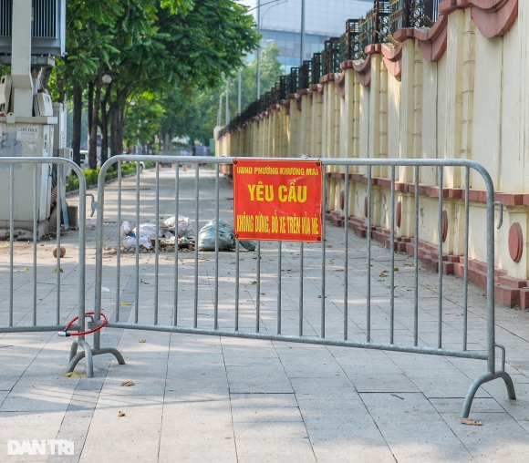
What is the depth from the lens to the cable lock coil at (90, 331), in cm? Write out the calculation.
Edges: (58, 335), (106, 316)
Real span parallel to the image plane: about 34.1 cm
Apparent span = sqrt((106 - 58)^2 + (335 - 316)^2) = 52 px
Focal length: about 960 px
Depth = focal length * real span / apparent span = 960 * 34.1 / 52 = 629.5 cm
